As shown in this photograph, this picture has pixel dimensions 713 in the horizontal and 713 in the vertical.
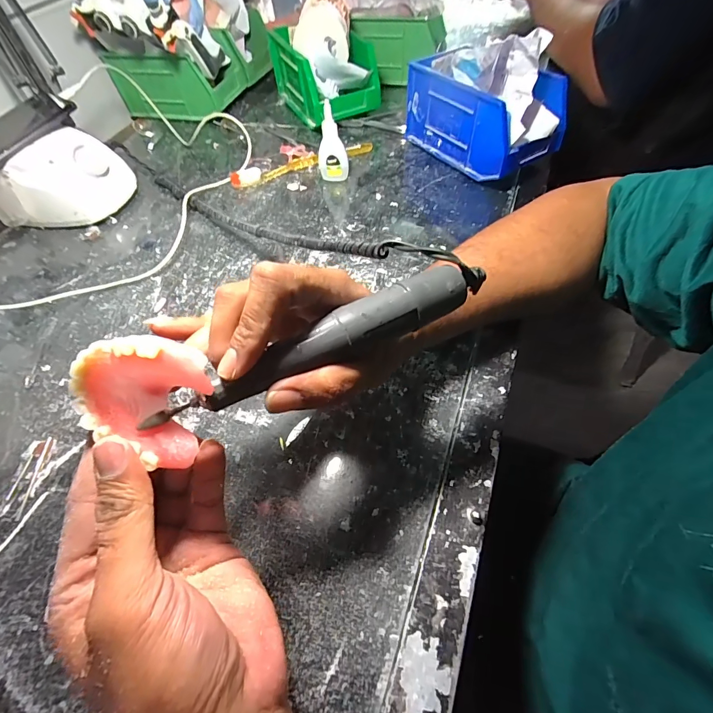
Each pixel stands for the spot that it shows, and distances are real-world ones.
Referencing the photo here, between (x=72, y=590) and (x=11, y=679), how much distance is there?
0.125 meters

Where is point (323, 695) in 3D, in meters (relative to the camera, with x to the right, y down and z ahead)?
(-0.017, 0.177, 0.198)

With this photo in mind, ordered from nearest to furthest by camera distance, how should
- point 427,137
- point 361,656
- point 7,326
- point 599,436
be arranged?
point 361,656 → point 7,326 → point 427,137 → point 599,436

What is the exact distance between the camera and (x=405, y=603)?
22.2 centimetres

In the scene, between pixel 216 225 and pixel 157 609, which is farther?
pixel 216 225

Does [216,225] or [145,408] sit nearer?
[145,408]

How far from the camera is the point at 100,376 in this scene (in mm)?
165

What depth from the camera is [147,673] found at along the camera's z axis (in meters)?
0.126

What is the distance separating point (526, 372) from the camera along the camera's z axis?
1.158 metres

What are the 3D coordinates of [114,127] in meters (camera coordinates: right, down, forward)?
(-0.401, -0.379, 0.630)

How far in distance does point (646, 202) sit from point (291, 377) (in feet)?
0.948

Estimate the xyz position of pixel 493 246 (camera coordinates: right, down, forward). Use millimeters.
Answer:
(106, -84, 293)

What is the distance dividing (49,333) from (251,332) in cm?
31.0

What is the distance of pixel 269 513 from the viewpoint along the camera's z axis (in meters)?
0.252

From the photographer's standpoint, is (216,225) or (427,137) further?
(427,137)

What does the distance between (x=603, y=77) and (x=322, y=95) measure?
17.11 inches

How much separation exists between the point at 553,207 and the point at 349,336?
0.226 meters

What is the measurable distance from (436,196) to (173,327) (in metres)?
0.350

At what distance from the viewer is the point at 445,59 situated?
46.6cm

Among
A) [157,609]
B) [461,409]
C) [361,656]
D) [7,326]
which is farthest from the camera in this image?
[7,326]

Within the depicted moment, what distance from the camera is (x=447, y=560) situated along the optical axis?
233 millimetres

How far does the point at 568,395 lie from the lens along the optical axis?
3.770ft

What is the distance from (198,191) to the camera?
46.3 cm
